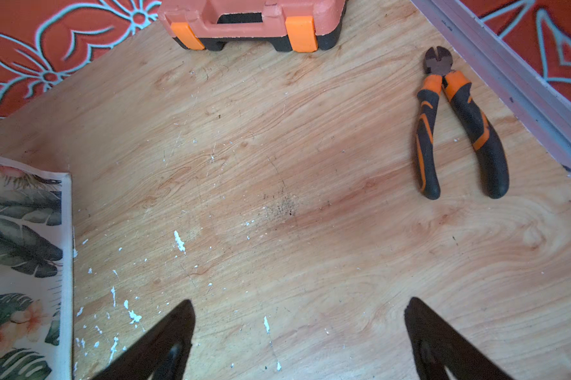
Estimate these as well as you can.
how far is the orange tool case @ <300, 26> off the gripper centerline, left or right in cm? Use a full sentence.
Measured sideways from the fingers, the position of the orange tool case is 0.3 cm left.
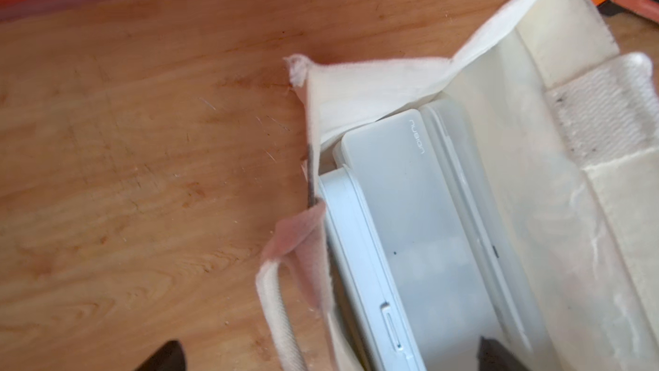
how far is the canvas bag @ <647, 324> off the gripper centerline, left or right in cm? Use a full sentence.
Measured sideways from the fingers, the position of the canvas bag is 15.4 cm right.
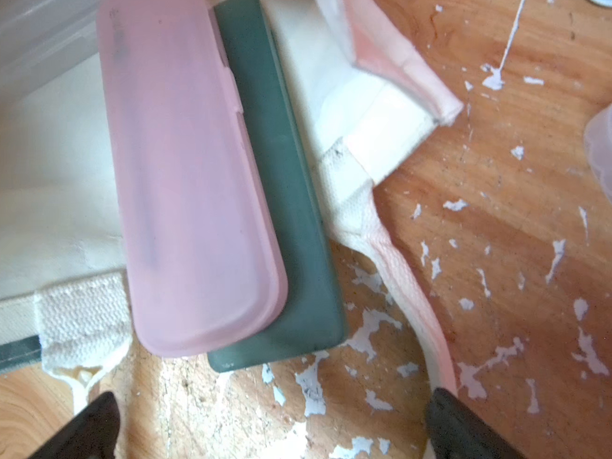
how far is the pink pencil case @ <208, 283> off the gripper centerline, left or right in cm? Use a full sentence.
Measured sideways from the fingers, the position of the pink pencil case @ <208, 283> is 3.0 cm left.
